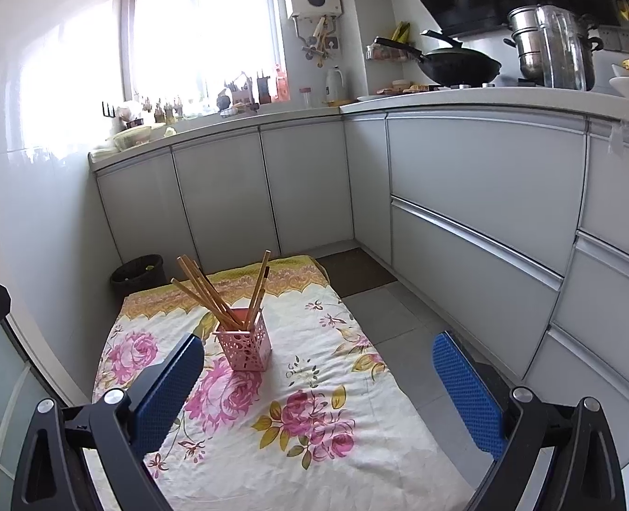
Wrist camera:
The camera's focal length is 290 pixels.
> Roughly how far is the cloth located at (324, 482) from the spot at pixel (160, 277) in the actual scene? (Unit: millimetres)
1025 mm.
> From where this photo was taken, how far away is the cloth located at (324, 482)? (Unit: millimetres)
283 mm.
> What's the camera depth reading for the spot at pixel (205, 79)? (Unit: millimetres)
1501 mm.
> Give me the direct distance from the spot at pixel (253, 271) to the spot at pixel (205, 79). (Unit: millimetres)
1465 mm.
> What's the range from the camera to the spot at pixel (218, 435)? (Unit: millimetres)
364 mm.
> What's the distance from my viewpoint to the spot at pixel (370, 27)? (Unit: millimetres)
1273 mm.
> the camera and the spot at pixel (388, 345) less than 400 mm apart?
No.
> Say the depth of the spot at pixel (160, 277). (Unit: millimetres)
1054 mm.
